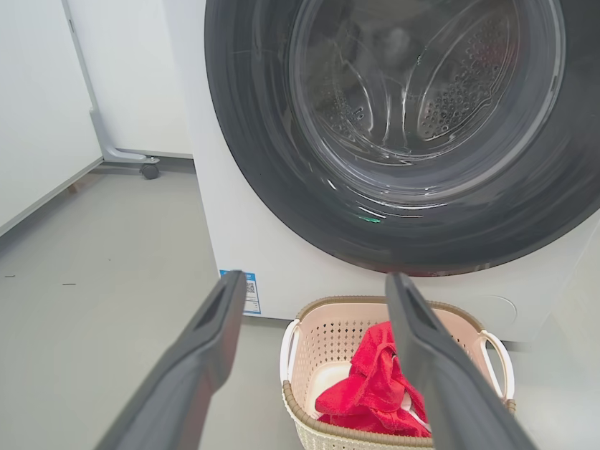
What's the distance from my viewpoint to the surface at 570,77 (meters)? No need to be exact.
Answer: That's 0.35 meters.
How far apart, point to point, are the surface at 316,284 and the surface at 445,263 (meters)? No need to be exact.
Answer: My estimate is 0.22 meters.
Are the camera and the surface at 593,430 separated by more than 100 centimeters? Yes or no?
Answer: No
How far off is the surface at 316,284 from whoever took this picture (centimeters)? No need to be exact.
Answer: 59 centimeters or so.
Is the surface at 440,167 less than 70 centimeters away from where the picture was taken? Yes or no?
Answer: Yes
